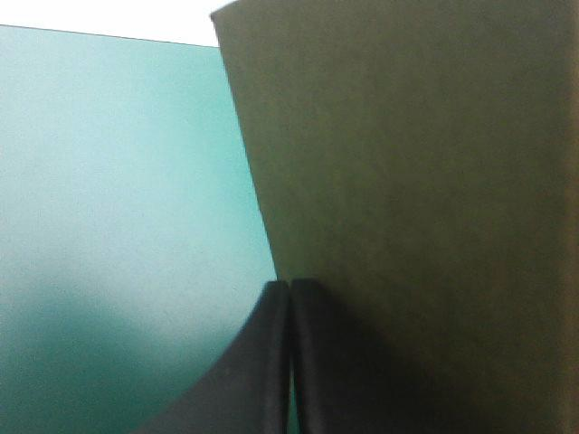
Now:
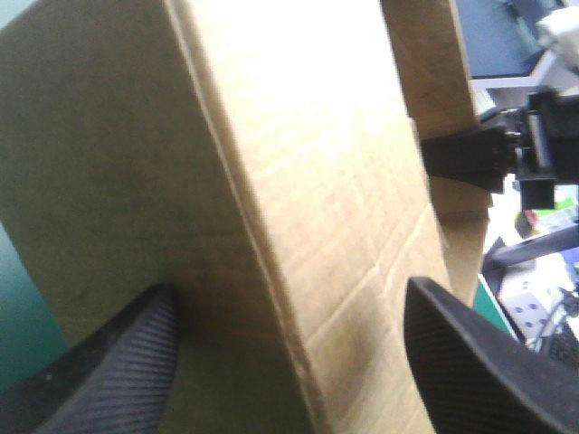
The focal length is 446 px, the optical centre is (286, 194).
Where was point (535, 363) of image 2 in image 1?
on the gripper
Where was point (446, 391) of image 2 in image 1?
on the gripper
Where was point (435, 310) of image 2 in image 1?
on the gripper
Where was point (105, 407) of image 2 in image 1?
on the gripper
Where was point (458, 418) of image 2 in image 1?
on the gripper
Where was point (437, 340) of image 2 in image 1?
on the gripper
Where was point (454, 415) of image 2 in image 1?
on the gripper
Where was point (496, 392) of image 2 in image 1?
on the gripper
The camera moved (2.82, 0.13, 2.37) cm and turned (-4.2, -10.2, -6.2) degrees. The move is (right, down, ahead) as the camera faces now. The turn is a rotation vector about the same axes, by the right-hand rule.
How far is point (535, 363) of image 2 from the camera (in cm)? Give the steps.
Same point in image 1: it moves with the camera, so can't triangulate
Estimated depth ~ 7.6 cm
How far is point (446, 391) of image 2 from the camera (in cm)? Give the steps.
Same point in image 1: it moves with the camera, so can't triangulate
Estimated depth ~ 9.4 cm
